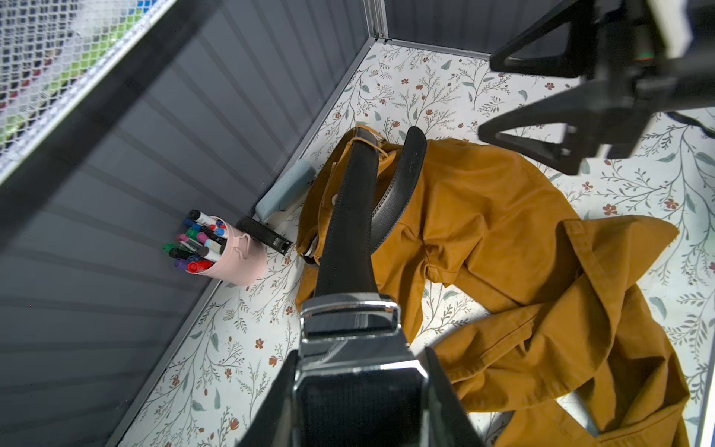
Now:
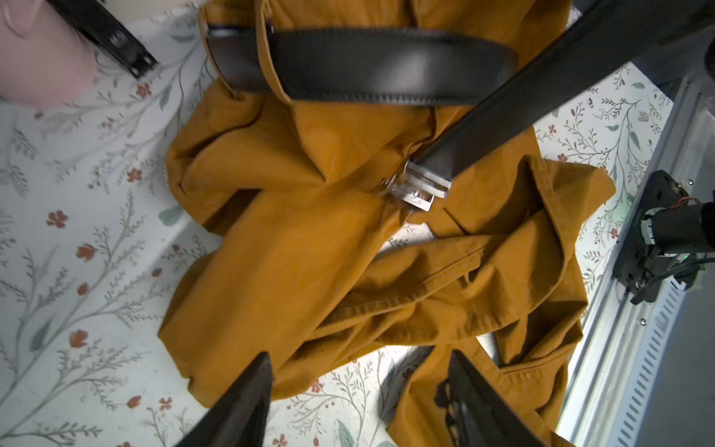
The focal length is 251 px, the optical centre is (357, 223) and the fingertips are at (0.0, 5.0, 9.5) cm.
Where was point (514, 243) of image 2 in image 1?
[560, 310]
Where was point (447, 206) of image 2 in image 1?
[494, 285]
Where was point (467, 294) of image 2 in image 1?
[529, 362]
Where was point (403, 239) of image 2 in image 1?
[464, 319]
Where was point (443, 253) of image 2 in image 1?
[496, 328]
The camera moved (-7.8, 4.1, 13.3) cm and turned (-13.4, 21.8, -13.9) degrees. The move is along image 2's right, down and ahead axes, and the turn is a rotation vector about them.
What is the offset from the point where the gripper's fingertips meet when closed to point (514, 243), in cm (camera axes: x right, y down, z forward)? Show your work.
Same point in image 1: (560, 310)
Lens distortion: small
Corrected for the turn = (560, 310) rotated by (13.4, -21.8, 13.9) degrees = (415, 264)
Shift in x = 415 - 514 = -99 px
Pixels from centre = 415 - 357 = 58 px
Depth = (focal length * move right - pixels from centre * move ahead) / shift = (251 * (-7.8) - 58 * 13.3) / (-99) = (-1957.8 - 771.4) / (-99) = -2729.2 / (-99) = 27.6 cm
Right of the camera = (x - centre x) * depth / focal length = (514 - 357) * 27.6 / 251 = 17.3 cm
Down from the camera = (y - centre y) * depth / focal length = (243 - 223) * 27.6 / 251 = 2.2 cm
Offset = (right, down, depth) - fingertips = (17.3, 2.2, 27.6) - (0.0, 5.0, 9.5) = (17.3, -2.8, 18.1) cm
Would the fingertips close on that exact spot? no
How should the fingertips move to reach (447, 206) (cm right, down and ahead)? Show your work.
Same point in image 1: (494, 285)
Lens distortion: small
Corrected for the turn = (494, 285) rotated by (13.4, -21.8, 13.9) degrees = (376, 238)
Shift in x = 376 - 447 = -71 px
Pixels from centre = 376 - 357 = 19 px
Depth = (focal length * move right - pixels from centre * move ahead) / shift = (251 * (-7.8) - 19 * 13.3) / (-71) = (-1957.8 - 252.7) / (-71) = -2210.5 / (-71) = 31.1 cm
Right of the camera = (x - centre x) * depth / focal length = (447 - 357) * 31.1 / 251 = 11.2 cm
Down from the camera = (y - centre y) * depth / focal length = (206 - 223) * 31.1 / 251 = -2.1 cm
Offset = (right, down, depth) - fingertips = (11.2, -2.1, 31.1) - (0.0, 5.0, 9.5) = (11.2, -7.1, 21.6) cm
Would the fingertips close on that exact spot? no
